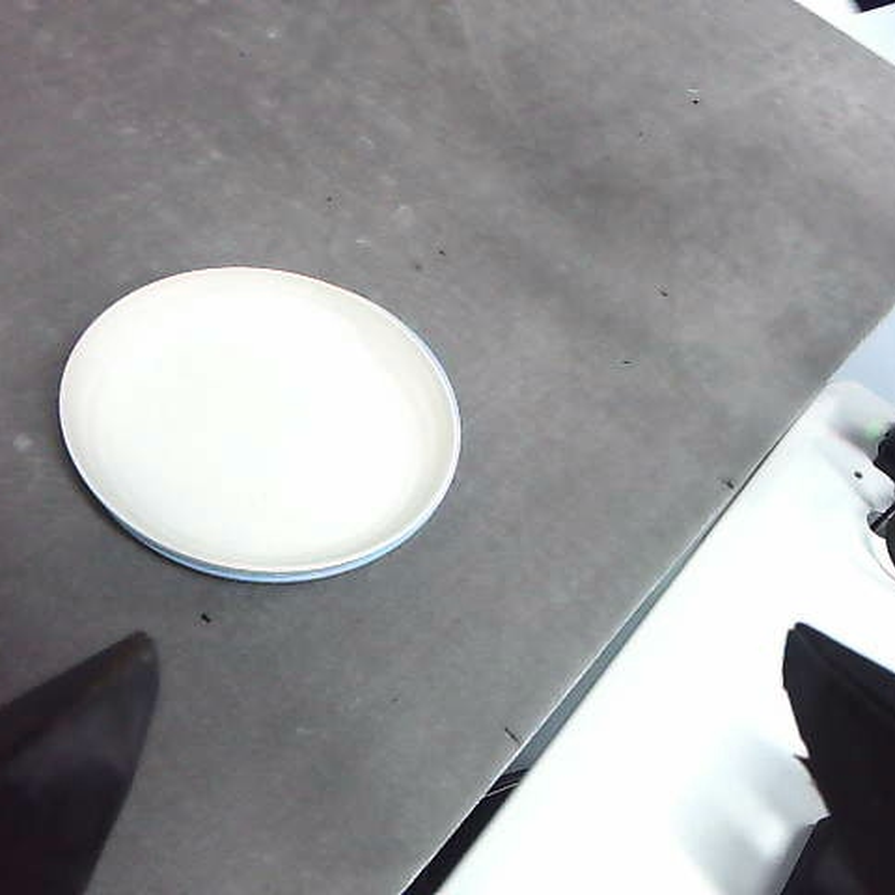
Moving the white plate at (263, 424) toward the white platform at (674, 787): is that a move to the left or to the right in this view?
Right.
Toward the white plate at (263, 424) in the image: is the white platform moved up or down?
Up.
